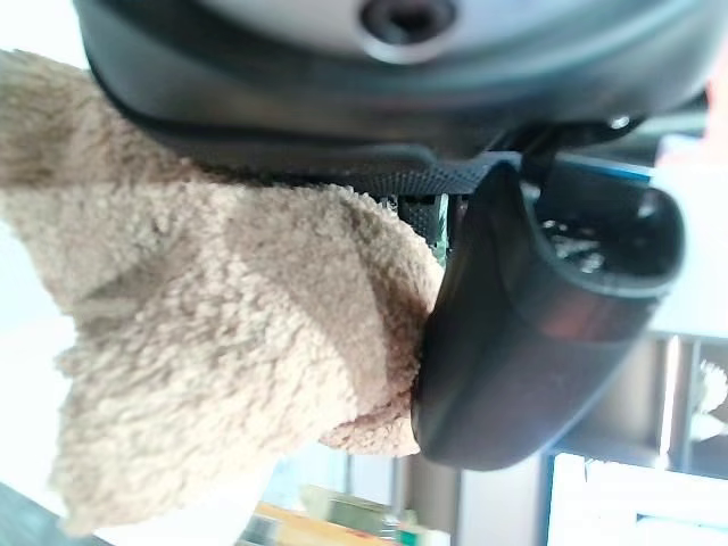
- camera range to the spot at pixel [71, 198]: 0.065 metres.
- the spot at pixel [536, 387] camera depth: 0.061 metres.
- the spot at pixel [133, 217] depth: 0.066 metres.
